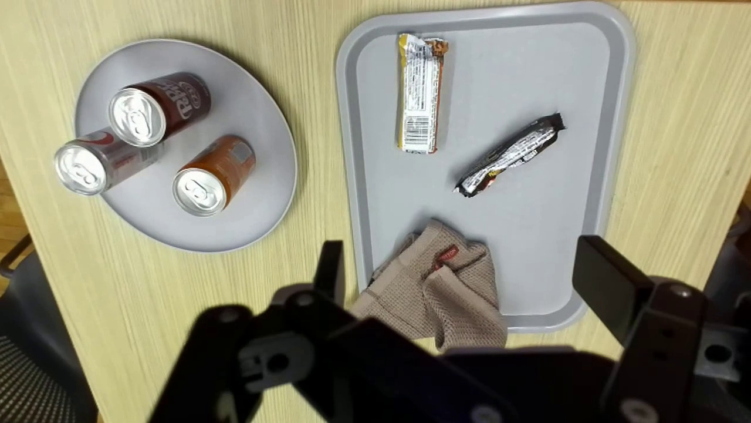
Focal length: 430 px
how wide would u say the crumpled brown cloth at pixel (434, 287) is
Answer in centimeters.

16.2 cm.

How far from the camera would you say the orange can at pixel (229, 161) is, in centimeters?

45.2 cm.

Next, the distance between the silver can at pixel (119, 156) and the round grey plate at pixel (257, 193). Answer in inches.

6.1 in.

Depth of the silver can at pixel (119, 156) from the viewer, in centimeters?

43.8 cm.

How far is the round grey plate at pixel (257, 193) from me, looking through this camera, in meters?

0.537 m.

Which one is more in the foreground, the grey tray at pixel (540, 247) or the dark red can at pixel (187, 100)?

The dark red can.

